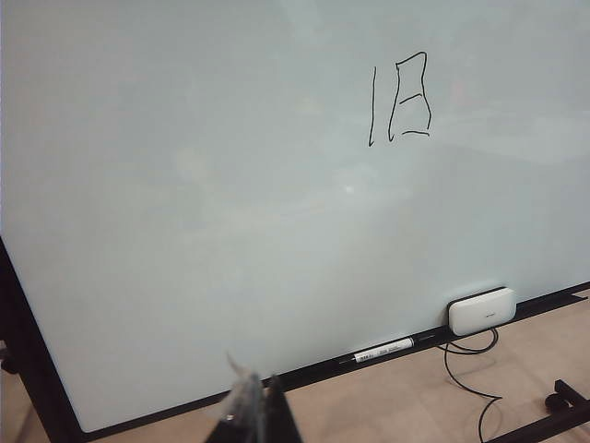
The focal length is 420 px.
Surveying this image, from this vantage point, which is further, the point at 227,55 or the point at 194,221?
the point at 194,221

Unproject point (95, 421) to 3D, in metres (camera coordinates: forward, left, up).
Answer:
(0.617, 0.305, -0.292)

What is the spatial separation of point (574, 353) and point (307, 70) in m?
1.591

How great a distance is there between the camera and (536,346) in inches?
64.06

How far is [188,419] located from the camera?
42.18 inches

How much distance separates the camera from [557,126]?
67.9 cm

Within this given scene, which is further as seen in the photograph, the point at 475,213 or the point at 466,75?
the point at 475,213

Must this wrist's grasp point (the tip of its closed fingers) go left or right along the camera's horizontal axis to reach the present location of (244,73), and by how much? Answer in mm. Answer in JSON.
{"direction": "left", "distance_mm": 62}

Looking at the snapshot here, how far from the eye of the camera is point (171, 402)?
64.4 centimetres

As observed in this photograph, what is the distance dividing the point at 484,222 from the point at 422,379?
1.034 meters

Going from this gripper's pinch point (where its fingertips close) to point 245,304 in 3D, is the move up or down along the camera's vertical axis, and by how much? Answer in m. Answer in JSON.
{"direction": "down", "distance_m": 0.084}

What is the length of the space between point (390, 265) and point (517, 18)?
401mm

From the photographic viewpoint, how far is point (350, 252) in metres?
0.647

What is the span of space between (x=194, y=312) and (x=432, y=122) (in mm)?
444

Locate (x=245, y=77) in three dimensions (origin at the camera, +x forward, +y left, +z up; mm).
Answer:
(519, 71, 180)

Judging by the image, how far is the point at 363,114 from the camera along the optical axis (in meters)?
0.579

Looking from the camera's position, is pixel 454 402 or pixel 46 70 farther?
pixel 454 402

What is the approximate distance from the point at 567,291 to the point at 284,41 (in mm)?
705

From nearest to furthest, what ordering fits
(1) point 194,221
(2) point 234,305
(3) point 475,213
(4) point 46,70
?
(4) point 46,70, (1) point 194,221, (2) point 234,305, (3) point 475,213

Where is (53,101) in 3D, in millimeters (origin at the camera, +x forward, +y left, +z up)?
(470, 278, 136)

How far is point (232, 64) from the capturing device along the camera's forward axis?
1.673 feet

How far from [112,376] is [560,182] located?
2.552 feet

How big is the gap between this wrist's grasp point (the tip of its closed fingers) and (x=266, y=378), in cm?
62.4

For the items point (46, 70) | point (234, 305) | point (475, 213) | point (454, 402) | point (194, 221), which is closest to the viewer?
point (46, 70)

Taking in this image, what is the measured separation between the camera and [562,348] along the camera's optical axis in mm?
1597

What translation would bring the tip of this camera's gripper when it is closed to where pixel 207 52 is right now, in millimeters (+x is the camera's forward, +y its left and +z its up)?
(403, 103, 240)

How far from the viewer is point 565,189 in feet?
2.390
